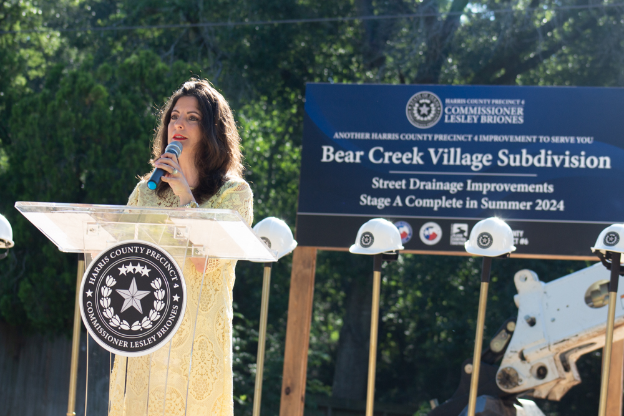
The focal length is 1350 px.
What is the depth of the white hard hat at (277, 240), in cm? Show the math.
Edges: (262, 219), (292, 251)
Actual size ≈ 21.2 cm
Apparent size = √((292 − 262)² + (251 − 219)²) = 44 px
Depth = focal length × actual size ÷ apparent size = 1350 × 21.2 ÷ 44 = 650.5 cm
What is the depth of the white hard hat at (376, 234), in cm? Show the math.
Edges: (349, 248), (401, 239)
Actual size ≈ 25.0 cm
Apparent size = √((401 − 349)² + (248 − 239)²) = 53 px
Depth = focal length × actual size ÷ apparent size = 1350 × 25.0 ÷ 53 = 636.8 cm
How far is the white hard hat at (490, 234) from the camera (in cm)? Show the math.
Edges: (464, 247), (515, 247)
Actual size ≈ 23.1 cm
Apparent size = 515 − 464 = 51 px
Depth = focal length × actual size ÷ apparent size = 1350 × 23.1 ÷ 51 = 611.5 cm
